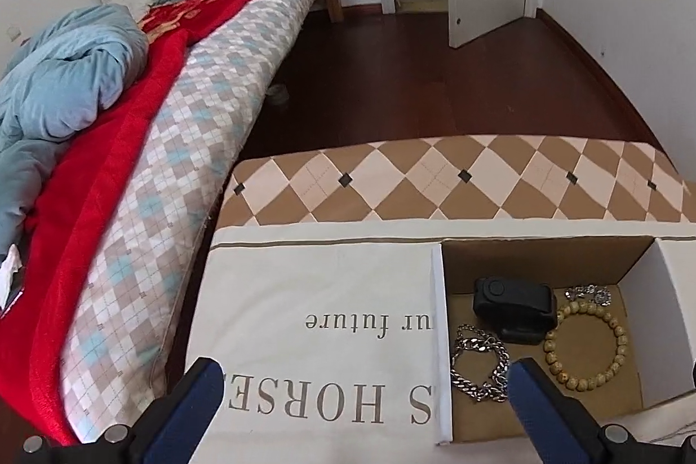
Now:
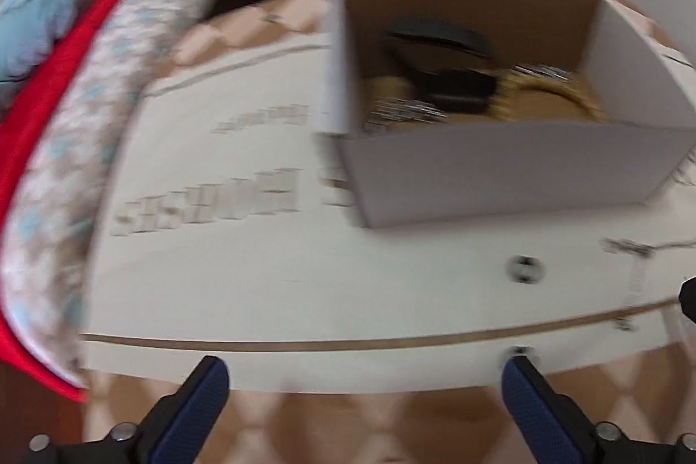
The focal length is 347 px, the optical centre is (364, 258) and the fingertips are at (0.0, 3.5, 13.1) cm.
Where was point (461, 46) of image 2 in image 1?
[534, 309]
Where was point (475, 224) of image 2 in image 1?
[519, 443]
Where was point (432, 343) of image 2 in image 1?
out of view
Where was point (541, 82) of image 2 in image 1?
[588, 309]
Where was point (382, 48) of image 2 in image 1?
[466, 280]
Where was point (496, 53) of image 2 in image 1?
[556, 281]
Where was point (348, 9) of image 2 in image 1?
[443, 255]
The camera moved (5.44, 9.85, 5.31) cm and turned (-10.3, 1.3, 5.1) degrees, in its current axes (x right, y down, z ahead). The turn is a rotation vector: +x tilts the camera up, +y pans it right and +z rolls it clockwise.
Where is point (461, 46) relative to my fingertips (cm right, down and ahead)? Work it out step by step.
Same point in image 1: (534, 309)
Lens distortion: too large to triangulate
Estimated depth ≈ 15.4 cm
Right of the camera ≈ 5.2 cm
Down from the camera ≈ -11.3 cm
Offset = (right, down, depth) - fingertips = (5.2, -11.3, 15.4) - (0.0, 3.5, 13.1) = (5.2, -14.8, 2.3) cm
Between the fingers? no
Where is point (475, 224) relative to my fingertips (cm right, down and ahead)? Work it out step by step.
Same point in image 1: (519, 443)
Lens distortion: too large to triangulate
Estimated depth ≈ 16.8 cm
Right of the camera ≈ 5.6 cm
Down from the camera ≈ -1.7 cm
Offset = (right, down, depth) - fingertips = (5.6, -1.7, 16.8) - (0.0, 3.5, 13.1) = (5.6, -5.2, 3.7) cm
Between the fingers? no
